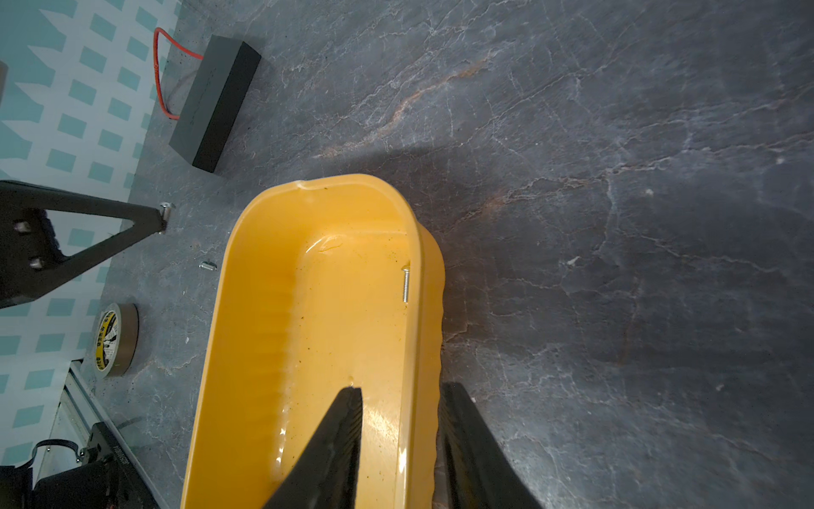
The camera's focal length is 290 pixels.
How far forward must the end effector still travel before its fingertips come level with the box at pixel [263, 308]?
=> 137 mm
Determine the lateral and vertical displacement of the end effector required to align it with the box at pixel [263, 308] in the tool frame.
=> Left 121 mm, then down 68 mm
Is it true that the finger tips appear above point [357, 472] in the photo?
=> Yes
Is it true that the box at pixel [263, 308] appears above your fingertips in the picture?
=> Yes
